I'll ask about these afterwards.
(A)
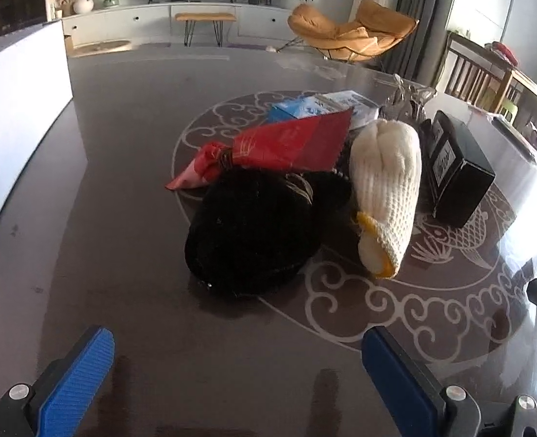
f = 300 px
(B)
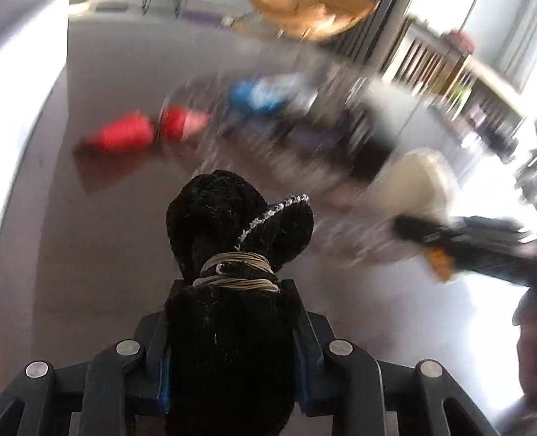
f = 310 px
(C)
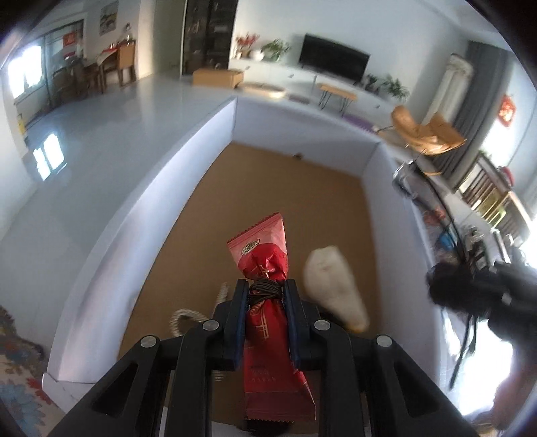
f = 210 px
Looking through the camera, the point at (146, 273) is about 9 in away.
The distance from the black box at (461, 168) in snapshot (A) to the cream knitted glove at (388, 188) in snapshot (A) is 3 in.
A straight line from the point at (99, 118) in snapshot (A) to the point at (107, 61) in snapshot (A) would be 9 in long.
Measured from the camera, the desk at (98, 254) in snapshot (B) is 7 in away.
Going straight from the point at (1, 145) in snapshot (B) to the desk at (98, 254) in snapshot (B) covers 4 in.
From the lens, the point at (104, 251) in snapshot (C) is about 5 in away.
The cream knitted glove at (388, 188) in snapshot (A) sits 6 in from the camera.
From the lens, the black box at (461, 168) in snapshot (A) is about 7 in away.
